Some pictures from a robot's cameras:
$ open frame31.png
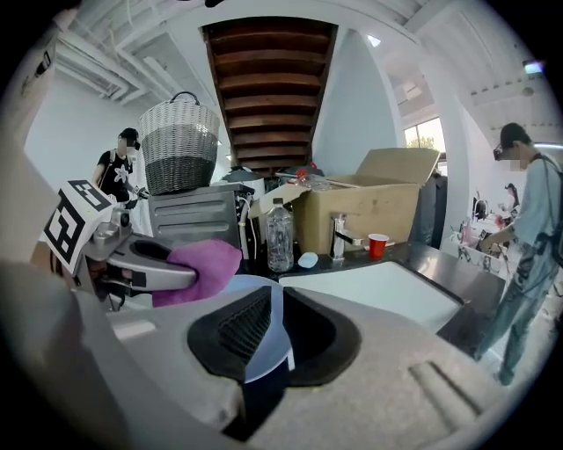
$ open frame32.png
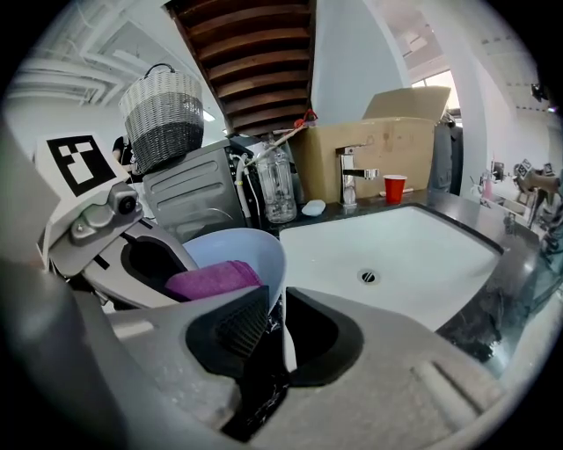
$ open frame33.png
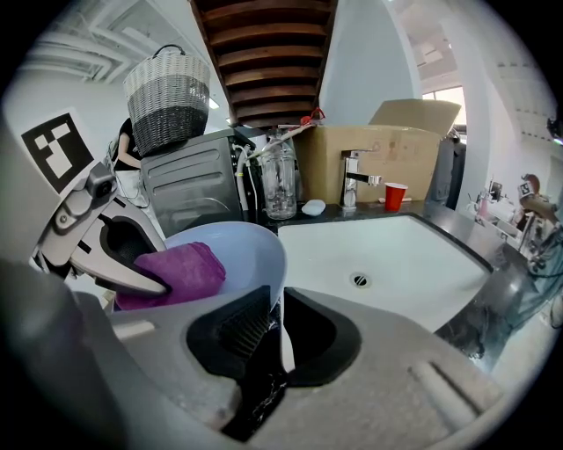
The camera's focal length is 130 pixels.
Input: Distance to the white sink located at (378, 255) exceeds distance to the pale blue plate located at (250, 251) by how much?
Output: 5.1 inches
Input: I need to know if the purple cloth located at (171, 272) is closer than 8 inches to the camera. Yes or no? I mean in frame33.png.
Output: yes
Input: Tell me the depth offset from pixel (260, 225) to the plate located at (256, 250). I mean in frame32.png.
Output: -5.5 inches
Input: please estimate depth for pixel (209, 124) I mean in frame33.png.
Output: 101.9 inches
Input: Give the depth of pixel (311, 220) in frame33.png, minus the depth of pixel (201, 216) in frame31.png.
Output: -8.8 inches
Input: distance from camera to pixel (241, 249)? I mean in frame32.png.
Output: 9.9 inches
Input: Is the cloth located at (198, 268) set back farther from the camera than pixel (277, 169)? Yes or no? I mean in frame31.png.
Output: no
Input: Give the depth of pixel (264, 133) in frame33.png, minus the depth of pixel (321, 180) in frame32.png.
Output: 30.8 inches
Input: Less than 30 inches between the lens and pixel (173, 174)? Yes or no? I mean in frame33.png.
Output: yes
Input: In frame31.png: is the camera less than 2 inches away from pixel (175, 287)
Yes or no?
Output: no
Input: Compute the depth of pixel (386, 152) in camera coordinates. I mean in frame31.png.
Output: 26.9 inches
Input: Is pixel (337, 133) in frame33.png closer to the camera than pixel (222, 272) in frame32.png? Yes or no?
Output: no
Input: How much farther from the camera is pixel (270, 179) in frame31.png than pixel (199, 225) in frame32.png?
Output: 67.2 inches
